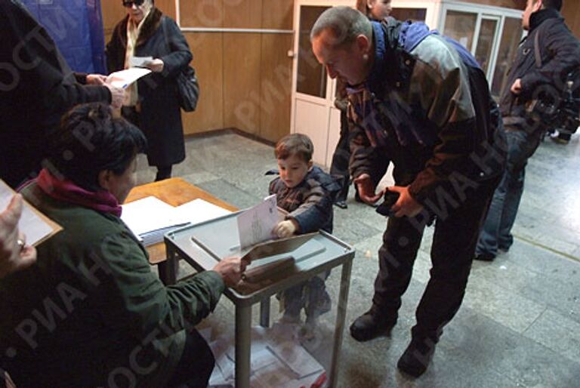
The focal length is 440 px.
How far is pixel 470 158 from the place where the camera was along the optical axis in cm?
141

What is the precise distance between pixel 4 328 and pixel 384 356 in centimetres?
144

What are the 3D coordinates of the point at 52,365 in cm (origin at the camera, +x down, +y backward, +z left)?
(40, -100, 55)

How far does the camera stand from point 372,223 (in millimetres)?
3078

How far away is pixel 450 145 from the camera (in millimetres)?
1350

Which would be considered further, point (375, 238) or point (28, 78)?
point (375, 238)

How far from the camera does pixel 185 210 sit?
163cm

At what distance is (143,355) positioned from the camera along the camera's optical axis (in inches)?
42.6

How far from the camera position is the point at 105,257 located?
913 mm

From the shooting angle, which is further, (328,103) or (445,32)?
(328,103)

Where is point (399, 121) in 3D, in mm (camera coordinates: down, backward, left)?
(-240, -1451, -366)

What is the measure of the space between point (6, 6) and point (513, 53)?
16.5 ft

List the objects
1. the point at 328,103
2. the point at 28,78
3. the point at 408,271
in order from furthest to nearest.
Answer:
the point at 328,103
the point at 408,271
the point at 28,78

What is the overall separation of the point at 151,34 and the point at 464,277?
213 cm

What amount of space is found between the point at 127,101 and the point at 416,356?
2.08 metres

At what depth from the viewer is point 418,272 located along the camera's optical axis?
2.50 metres

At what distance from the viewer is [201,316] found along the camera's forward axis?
3.66 feet

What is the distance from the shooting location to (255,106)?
5211mm

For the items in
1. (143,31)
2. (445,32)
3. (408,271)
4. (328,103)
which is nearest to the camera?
(408,271)

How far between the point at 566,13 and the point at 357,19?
6879 mm

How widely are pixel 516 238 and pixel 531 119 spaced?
0.93m

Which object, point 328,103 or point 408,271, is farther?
point 328,103

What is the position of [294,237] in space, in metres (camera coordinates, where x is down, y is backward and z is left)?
(0.12, -1.22, -0.01)
